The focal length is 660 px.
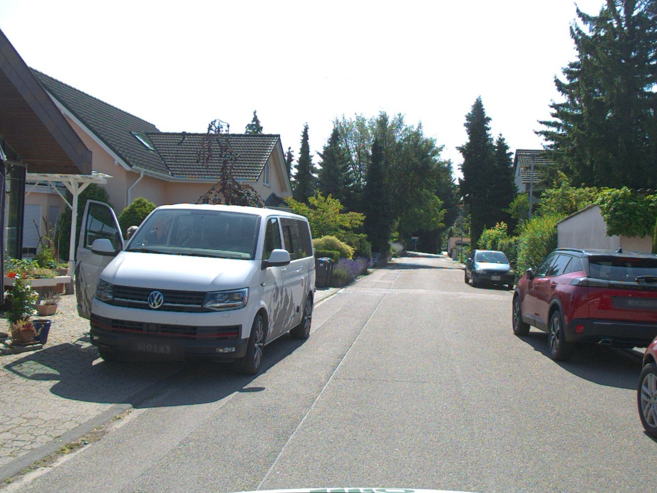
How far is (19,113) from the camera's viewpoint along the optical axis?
13.1m

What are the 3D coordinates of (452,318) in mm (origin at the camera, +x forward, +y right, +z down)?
(13323, 2489, 1376)

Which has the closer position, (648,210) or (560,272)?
(560,272)

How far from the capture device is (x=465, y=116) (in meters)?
53.8

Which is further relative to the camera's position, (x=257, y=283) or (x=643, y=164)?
(x=643, y=164)

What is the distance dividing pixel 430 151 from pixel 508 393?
48.1m

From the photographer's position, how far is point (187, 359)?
7990 mm

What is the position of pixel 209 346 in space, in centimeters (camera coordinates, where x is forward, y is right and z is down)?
(695, -125, 100)

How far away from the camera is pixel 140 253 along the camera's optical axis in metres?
7.54

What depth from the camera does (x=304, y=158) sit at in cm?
4642

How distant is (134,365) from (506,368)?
4400 millimetres

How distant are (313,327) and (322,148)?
35.1 m

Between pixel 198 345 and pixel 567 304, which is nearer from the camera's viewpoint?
pixel 198 345

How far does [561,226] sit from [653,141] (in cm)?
1937

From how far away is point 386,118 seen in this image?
5067 cm

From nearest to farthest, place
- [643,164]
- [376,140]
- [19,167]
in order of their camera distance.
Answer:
[19,167] → [643,164] → [376,140]

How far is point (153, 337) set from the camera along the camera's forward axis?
22.9 feet

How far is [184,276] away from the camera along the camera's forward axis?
278 inches

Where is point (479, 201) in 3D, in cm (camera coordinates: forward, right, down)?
(5083, 1156, -330)

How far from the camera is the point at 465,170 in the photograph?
52.5m

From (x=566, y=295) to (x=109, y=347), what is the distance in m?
6.01

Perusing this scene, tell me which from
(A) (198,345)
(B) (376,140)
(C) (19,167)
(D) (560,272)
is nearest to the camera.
(A) (198,345)

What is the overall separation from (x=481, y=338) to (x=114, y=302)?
594 cm
